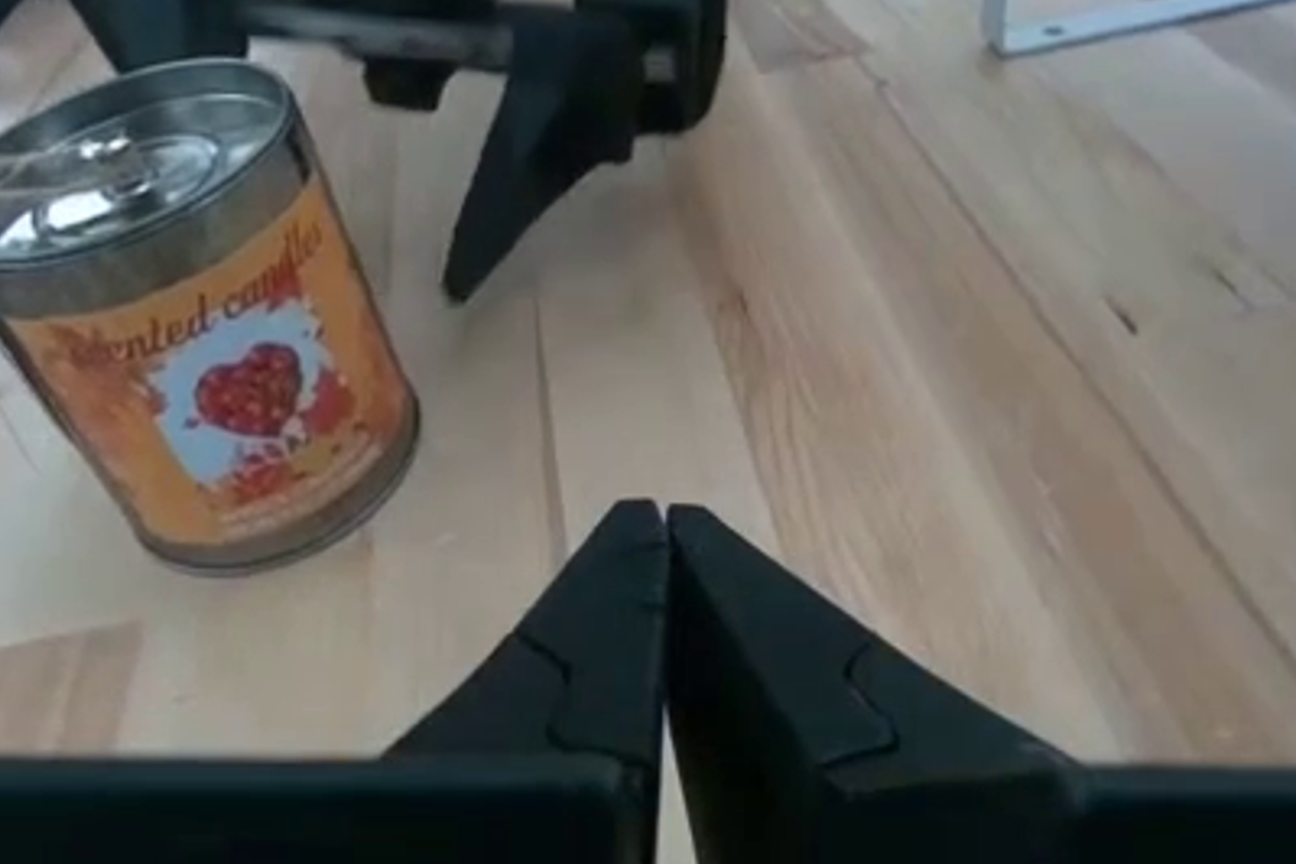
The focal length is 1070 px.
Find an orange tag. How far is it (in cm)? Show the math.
Pixel: (225, 381)
Edge pixels: (89, 451), (375, 318)
Size in pixels = sqrt((375 - 89)**2 + (451 - 318)**2) = 315 px
Real size ~ 6.3 cm
Distance from the camera = focal length * real size / size in pixels = 1070 * 6.3 / 315 = 21.4 cm
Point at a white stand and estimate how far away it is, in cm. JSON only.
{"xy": [1245, 1], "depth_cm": 34.2}
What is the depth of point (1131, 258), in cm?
26.1
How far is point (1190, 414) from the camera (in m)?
0.22
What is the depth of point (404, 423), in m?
0.25
